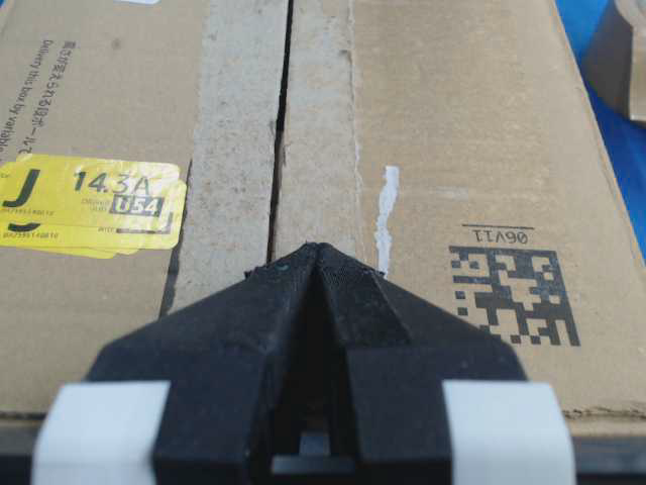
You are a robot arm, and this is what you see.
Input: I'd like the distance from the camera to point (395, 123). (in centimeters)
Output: 17.8 centimeters
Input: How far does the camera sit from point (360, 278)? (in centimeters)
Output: 11.9 centimeters
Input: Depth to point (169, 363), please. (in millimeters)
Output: 74 millimeters
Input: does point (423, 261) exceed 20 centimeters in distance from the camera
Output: No
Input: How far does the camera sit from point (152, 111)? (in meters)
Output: 0.176 meters
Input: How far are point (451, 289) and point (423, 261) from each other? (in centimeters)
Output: 1.0 centimeters
